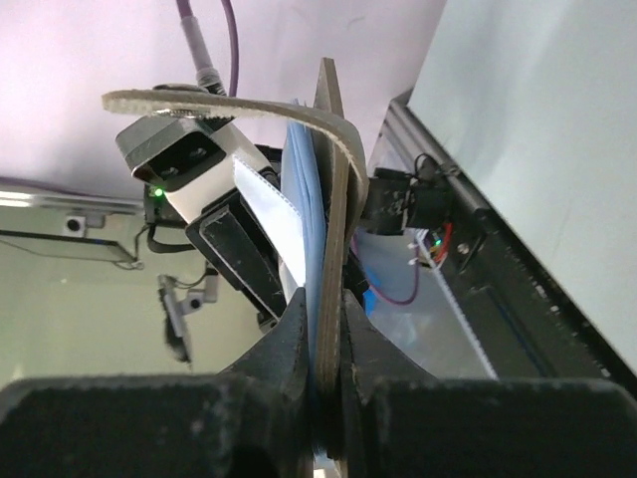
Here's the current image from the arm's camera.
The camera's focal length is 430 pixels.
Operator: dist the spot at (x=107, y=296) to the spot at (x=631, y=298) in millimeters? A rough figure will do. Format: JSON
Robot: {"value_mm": 1300}
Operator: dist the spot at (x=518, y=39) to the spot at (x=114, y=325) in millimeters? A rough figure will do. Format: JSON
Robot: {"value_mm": 1343}
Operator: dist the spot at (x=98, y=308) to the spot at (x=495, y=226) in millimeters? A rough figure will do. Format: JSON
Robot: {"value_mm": 1210}
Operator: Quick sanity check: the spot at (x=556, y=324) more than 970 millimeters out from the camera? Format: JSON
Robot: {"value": false}
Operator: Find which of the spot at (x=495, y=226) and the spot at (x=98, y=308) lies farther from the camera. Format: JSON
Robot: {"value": "spot at (x=98, y=308)"}
